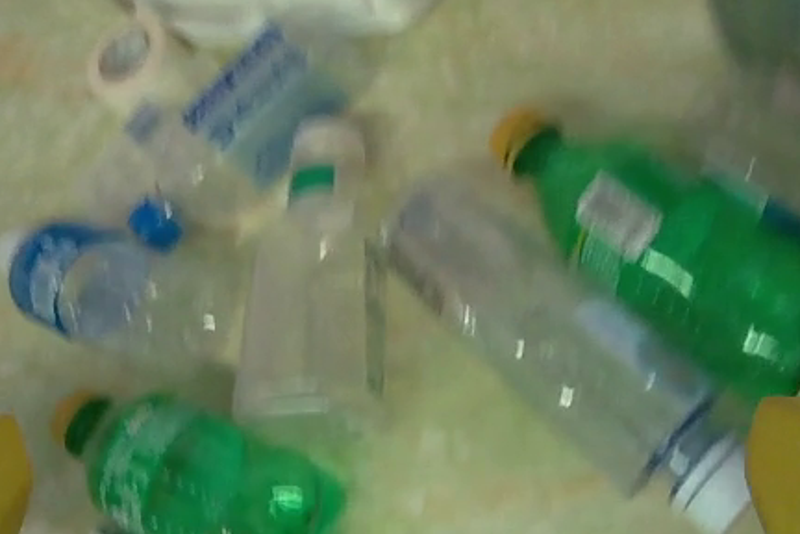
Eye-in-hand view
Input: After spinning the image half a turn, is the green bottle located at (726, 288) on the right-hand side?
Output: No.
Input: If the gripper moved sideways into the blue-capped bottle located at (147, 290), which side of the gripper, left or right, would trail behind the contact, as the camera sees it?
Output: Right.
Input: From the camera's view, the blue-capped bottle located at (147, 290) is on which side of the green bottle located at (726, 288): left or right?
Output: Left.
